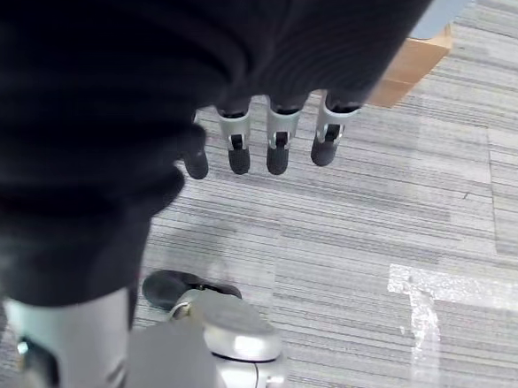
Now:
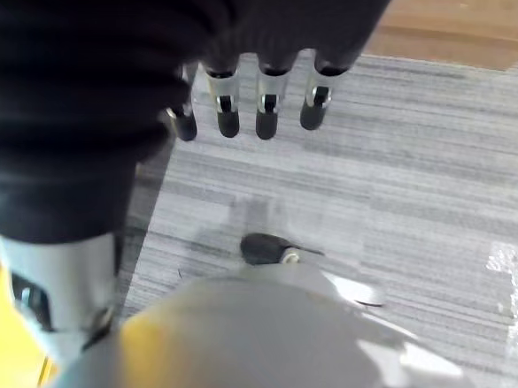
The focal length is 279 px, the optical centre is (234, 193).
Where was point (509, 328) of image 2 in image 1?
[412, 349]
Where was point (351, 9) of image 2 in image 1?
on the gripper
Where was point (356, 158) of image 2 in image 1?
[266, 186]
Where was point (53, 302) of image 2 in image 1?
on the gripper
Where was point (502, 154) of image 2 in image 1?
[392, 181]
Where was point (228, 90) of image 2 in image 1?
moved
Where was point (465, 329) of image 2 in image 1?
[373, 354]
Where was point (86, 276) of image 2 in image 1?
on the gripper
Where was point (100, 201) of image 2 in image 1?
on the gripper
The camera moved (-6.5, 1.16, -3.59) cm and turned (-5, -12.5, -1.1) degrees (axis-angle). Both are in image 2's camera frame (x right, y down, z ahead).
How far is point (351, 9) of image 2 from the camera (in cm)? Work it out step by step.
Same point in image 1: it moves with the camera, so can't triangulate
Depth ≈ 6.5 cm
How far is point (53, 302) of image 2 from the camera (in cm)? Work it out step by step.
Same point in image 1: it moves with the camera, so can't triangulate
Depth ≈ 7.1 cm
